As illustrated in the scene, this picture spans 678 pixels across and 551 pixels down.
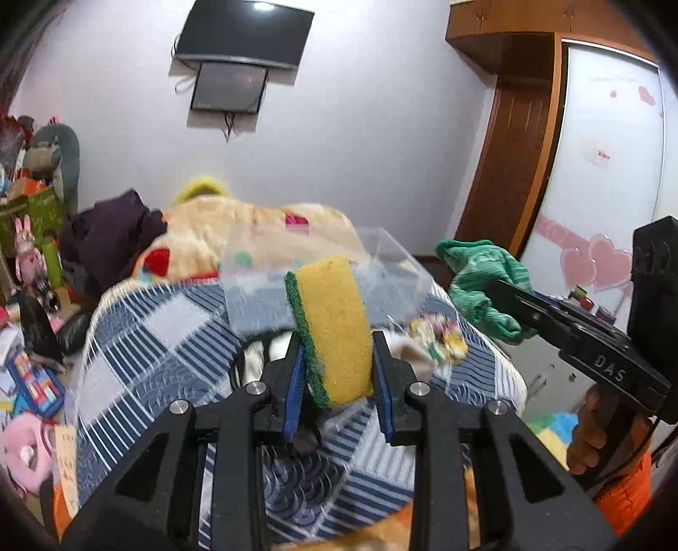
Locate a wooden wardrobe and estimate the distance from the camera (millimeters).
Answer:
(530, 148), 1470 millimeters

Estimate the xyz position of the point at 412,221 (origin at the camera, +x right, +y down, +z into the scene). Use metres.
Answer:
(0.618, -0.442, 2.128)

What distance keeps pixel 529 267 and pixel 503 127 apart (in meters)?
1.414

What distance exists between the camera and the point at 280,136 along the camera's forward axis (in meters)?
1.371

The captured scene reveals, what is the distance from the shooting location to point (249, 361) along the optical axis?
0.234m

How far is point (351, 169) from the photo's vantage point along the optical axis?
5.476 feet

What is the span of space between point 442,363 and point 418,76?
199.1 centimetres

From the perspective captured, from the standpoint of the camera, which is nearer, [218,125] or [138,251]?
[138,251]

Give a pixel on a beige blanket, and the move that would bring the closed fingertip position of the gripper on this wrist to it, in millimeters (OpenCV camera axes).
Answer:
(254,229), offset (-129, -103, 251)

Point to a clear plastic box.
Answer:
[382, 263]

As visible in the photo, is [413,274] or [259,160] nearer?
[413,274]

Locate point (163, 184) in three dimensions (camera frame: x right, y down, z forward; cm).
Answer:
(-102.8, -52.4, 120.4)

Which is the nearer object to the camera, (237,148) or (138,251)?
(138,251)

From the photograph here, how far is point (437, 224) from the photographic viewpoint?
2.266m

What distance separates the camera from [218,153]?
1.272 meters

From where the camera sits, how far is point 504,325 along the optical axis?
5.11 inches

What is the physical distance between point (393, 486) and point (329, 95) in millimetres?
1742

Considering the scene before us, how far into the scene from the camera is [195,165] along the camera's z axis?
1.247 meters

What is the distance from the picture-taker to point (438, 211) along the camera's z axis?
2.189m

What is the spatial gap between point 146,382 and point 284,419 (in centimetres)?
23.3
